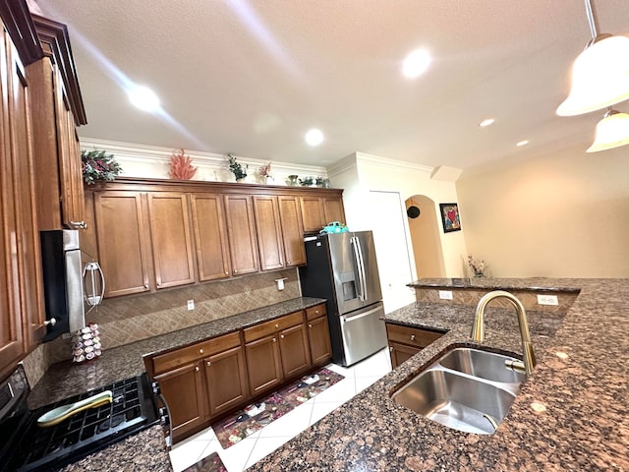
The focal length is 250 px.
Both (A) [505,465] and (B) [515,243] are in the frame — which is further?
(B) [515,243]

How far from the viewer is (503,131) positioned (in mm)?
3588

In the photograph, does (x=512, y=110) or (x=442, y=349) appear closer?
(x=442, y=349)

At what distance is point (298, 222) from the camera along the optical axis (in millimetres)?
3449

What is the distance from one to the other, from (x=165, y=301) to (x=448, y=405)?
104 inches

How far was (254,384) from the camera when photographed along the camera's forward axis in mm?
2625

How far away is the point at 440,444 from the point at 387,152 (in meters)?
3.76

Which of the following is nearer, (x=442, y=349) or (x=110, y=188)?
(x=442, y=349)

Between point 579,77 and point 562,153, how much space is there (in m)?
4.69

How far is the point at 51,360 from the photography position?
81.6 inches

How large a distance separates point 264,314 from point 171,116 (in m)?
2.19

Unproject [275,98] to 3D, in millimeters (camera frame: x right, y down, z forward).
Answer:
(-331, -1169, 2152)

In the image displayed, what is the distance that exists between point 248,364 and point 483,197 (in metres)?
5.60

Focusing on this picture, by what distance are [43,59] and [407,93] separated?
2.43 m

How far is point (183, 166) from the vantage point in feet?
9.07

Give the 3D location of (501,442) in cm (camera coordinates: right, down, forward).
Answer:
(42, 46, 56)

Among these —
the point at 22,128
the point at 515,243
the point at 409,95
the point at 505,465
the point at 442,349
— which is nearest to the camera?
the point at 505,465

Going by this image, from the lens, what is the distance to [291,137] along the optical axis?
2902 millimetres

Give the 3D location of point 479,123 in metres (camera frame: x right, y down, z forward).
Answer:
(2.11, -1.44, 3.23)

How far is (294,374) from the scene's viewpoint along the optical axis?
2916 millimetres

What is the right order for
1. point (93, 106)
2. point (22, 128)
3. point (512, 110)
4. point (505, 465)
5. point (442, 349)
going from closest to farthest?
point (505, 465)
point (22, 128)
point (442, 349)
point (93, 106)
point (512, 110)

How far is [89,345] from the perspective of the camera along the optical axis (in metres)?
2.02

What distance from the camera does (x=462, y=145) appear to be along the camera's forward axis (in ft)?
13.0
